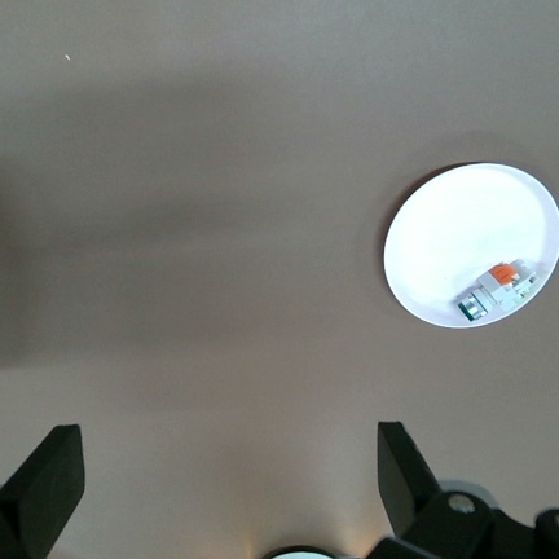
Input: Looking at this photo, what's the depth of the white plate seen at (456, 229)?
A. 77.0 centimeters B. 53.0 centimeters
Output: B
Input: What move in the plane at right angles to the fingers makes the tool tip face the white plate seen at (456, 229) head-on?
A. 21.9 centimeters left and 3.9 centimeters up B. 21.9 centimeters right and 3.9 centimeters up C. 21.9 centimeters left and 3.9 centimeters down D. 21.9 centimeters right and 3.9 centimeters down
Output: B
